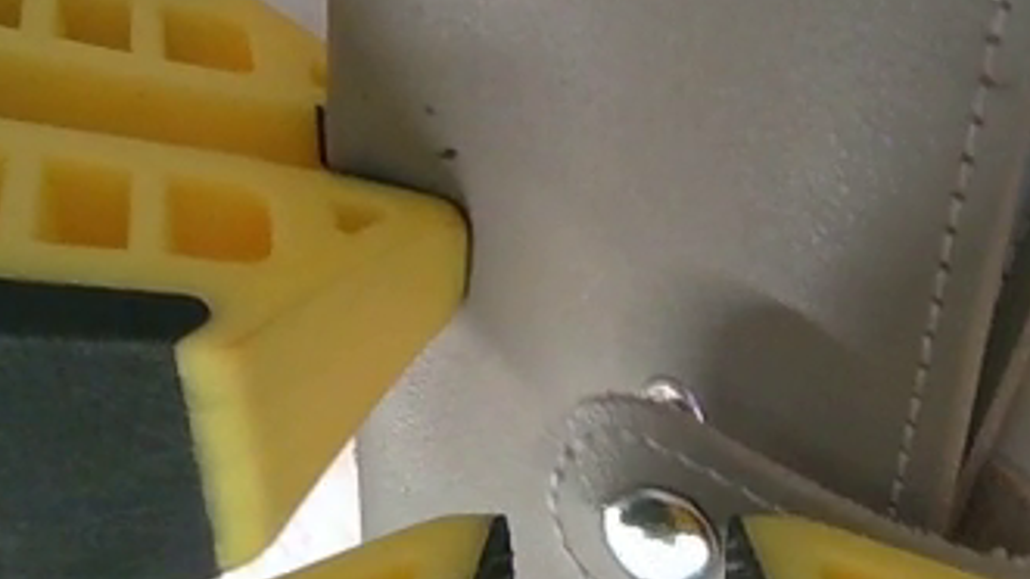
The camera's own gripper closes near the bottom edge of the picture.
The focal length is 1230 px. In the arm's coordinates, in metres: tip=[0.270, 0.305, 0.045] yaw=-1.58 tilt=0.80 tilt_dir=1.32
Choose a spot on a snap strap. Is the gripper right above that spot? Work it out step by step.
Snap strap: pixel (664, 533)
Where the gripper would land: (684, 535)
Error right in the image ≈ -0.002 m
Error up in the image ≈ -0.001 m
Image right, in the arm's axes = (cos(yaw), sin(yaw)) = (cos(-1.58), sin(-1.58)) = (-0.009, -1.000)
Image up, in the arm's axes = (-sin(yaw), cos(yaw)) = (1.000, -0.009)
Move = error right * image right + error up * image up = -0.002 * (-0.009, -1.000) + (-0.001) * (1.000, -0.009) = (-0.001, 0.002) m
Target = tip + move = (0.270, 0.305) + (-0.001, 0.002) = (0.269, 0.307) m
Distance to move = sqrt((-0.001)^2 + 0.002^2) = 0.002 m
Lined up (within 0.02 m)? 0.002 < 0.02, so yes
